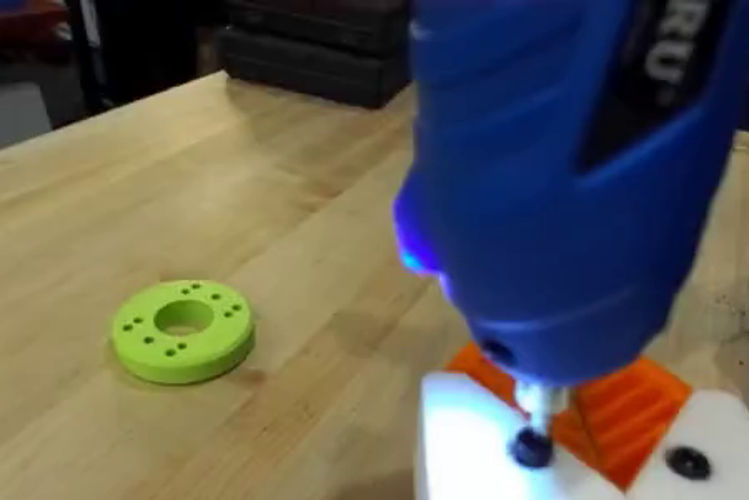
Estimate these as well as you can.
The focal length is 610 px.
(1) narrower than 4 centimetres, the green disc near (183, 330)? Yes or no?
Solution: no
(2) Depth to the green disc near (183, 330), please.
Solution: roughly 41.4 centimetres
